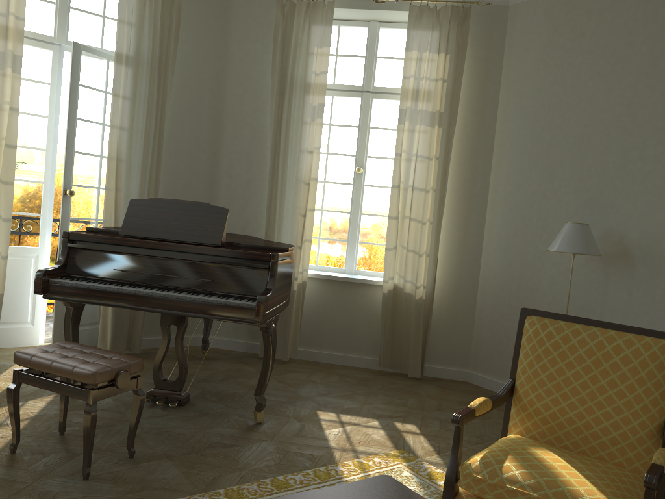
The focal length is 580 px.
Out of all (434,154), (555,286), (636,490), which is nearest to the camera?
(636,490)

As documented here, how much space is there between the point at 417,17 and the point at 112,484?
14.5ft

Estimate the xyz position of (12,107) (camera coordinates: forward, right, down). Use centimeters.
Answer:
(451, -251, -111)

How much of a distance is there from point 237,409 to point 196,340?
186cm

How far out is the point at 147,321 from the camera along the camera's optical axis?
18.0 ft

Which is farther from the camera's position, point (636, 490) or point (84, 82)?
point (84, 82)

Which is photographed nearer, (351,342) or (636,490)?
(636,490)

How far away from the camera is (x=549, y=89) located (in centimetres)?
488

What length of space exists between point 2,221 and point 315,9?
326 cm

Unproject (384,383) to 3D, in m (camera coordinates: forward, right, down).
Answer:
(5.12, 0.46, 1.19)

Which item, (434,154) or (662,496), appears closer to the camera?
(662,496)

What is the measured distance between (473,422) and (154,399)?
2.32 metres

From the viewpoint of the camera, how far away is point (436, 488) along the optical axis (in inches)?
124

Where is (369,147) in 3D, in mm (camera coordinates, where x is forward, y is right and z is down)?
(5811, 377, -1032)

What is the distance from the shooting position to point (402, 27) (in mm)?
5694

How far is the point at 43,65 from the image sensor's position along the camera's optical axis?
16.5 feet

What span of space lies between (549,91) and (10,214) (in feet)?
14.9

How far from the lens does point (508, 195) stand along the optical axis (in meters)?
5.17

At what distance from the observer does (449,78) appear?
17.0 feet

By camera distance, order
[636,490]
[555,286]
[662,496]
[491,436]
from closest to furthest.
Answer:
[636,490], [662,496], [491,436], [555,286]

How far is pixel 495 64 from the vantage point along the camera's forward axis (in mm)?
5291

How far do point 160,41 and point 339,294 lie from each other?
284 centimetres

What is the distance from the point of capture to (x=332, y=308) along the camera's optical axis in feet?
18.4
